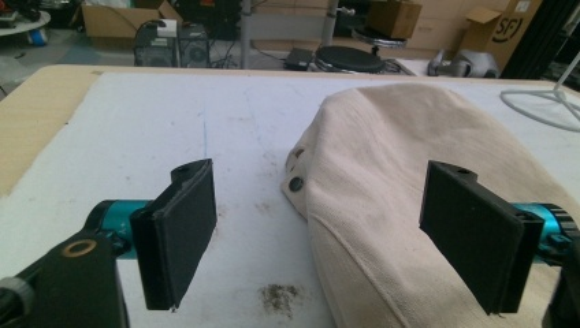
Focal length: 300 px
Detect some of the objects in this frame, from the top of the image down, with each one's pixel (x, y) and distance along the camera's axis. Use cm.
1. cardboard box: [107, 26]; 205.1 cm
2. cardboard box: [497, 33]; 249.6 cm
3. black round stool: [365, 34]; 167.7 cm
4. black round stool: [328, 59]; 126.0 cm
5. beige canvas bag: [356, 175]; 15.8 cm

